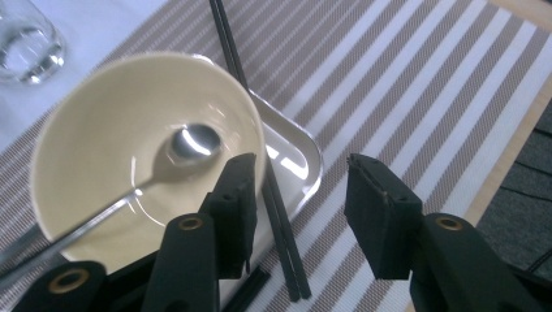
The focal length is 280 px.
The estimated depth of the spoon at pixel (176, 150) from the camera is 19 cm.
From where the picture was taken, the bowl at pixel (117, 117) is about 18 cm away.
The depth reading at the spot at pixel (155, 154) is 20 cm.
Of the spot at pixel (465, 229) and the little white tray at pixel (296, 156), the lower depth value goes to the spot at pixel (465, 229).
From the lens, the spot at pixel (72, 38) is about 25 cm away.
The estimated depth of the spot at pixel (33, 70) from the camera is 24 cm.
